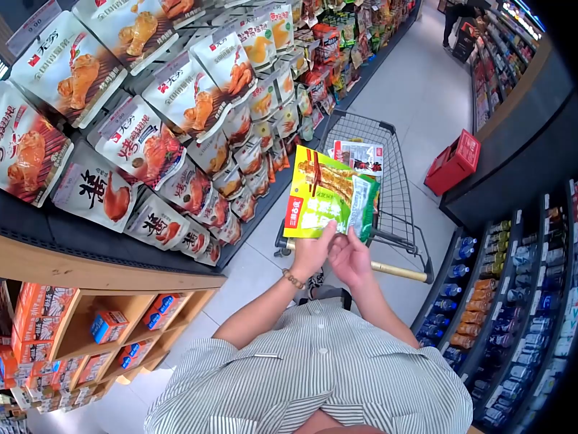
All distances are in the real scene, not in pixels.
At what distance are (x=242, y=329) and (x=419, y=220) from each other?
1596mm

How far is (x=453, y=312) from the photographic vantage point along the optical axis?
1.062 metres

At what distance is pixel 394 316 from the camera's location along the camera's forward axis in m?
0.427

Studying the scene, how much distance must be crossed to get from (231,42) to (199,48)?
0.409 ft

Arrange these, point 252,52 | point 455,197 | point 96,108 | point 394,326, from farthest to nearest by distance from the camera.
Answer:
point 455,197, point 252,52, point 394,326, point 96,108

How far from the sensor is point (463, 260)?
1316 millimetres

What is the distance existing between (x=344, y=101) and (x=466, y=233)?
159.4 centimetres

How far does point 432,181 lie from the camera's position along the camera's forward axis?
1.668m

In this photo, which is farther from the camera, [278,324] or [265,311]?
[278,324]

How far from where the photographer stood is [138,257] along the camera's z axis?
0.581 meters

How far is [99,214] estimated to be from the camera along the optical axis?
439 mm

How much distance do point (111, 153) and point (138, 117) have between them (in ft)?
0.366

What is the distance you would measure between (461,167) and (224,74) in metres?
1.577

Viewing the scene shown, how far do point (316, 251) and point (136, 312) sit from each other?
73.8 centimetres

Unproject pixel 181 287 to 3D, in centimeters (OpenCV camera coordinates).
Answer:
(-44.5, 29.9, 82.1)

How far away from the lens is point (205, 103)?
0.529 meters

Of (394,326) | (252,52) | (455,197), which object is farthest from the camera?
(455,197)

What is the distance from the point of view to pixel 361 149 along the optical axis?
1.234 metres

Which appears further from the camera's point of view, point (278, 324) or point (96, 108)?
point (278, 324)

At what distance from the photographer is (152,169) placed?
513 millimetres

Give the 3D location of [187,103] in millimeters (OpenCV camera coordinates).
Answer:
(-259, -304, 490)

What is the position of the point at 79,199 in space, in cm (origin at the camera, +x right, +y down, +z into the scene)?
(-51.6, -4.7, 36.7)
